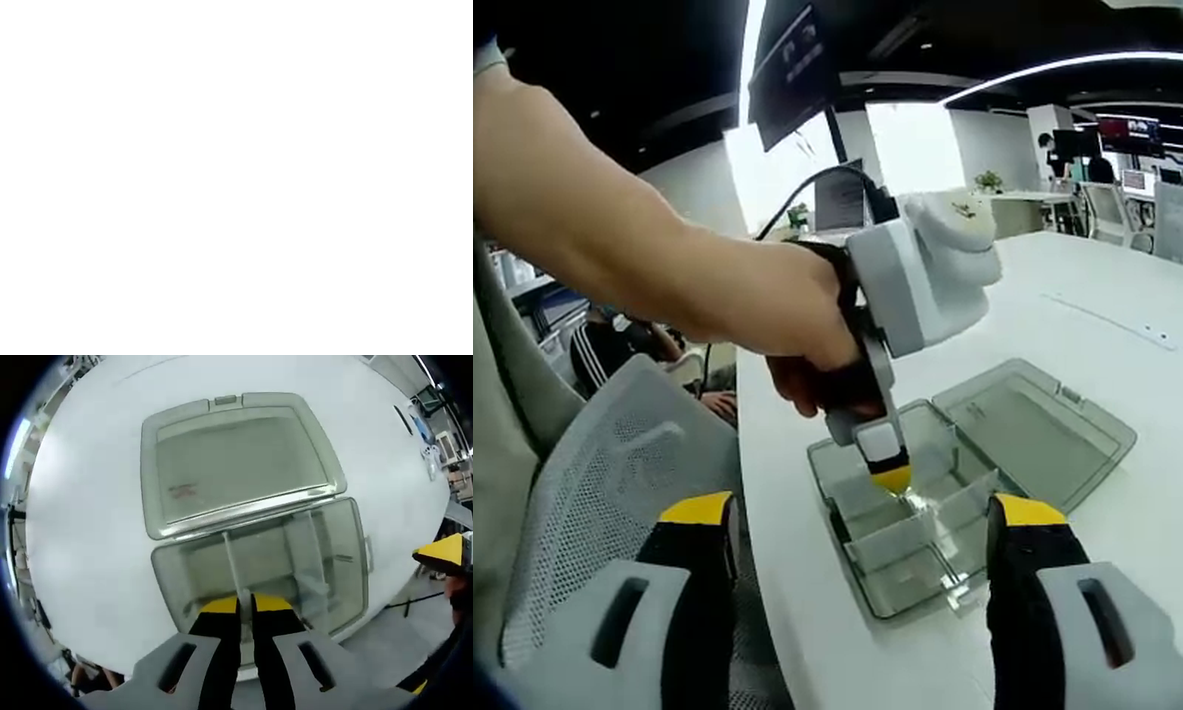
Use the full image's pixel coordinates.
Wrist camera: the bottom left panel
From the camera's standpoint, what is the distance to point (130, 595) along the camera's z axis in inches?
5.07

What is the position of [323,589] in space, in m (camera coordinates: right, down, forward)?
(0.057, 0.045, 0.095)

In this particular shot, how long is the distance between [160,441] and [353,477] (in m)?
0.222

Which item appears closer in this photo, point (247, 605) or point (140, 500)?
point (247, 605)

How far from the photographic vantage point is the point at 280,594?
0.465ft

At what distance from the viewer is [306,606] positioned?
0.466 ft

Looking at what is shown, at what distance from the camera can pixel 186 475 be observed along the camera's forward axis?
11.4cm

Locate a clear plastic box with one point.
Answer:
(177, 591)

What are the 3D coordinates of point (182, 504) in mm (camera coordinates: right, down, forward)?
(-46, -16, 111)

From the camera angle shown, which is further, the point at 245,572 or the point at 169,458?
the point at 245,572

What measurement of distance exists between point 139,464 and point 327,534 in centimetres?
21.9

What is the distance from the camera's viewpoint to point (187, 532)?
4.02 inches

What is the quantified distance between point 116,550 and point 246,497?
0.152m

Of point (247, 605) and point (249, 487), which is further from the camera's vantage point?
point (249, 487)

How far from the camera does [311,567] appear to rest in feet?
0.347

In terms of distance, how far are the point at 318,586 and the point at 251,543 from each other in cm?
7.1

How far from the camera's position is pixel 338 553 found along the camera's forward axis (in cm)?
14.3

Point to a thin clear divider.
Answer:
[229, 562]

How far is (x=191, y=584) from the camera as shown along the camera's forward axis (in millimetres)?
135

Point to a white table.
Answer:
(81, 540)
